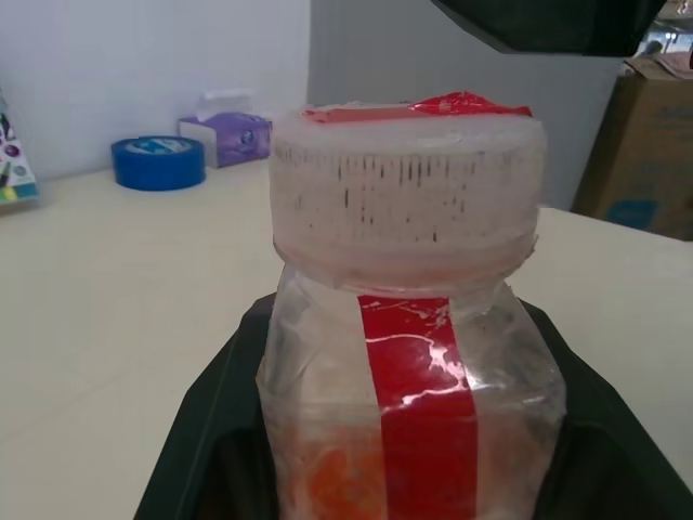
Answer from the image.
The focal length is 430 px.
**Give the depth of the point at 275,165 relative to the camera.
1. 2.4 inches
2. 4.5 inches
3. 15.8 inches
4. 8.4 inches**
1.

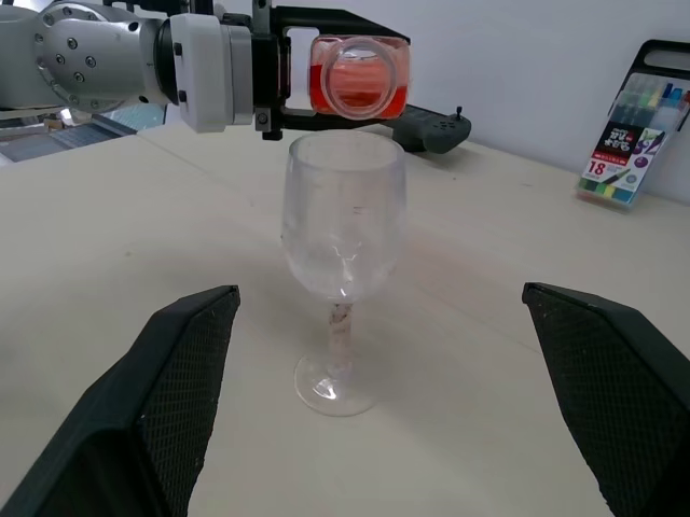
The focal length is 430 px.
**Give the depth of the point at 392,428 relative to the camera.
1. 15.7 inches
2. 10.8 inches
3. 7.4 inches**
2.

